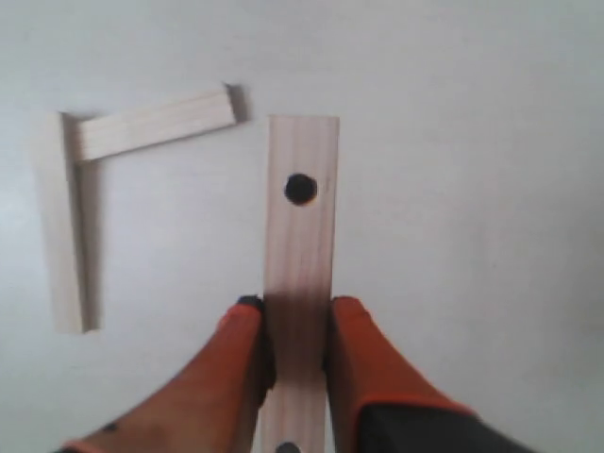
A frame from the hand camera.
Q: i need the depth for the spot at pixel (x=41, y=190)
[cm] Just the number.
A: 22.7
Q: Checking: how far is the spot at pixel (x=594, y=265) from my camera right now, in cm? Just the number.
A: 19.0
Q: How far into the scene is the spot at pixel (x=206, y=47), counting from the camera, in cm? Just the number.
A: 21.6
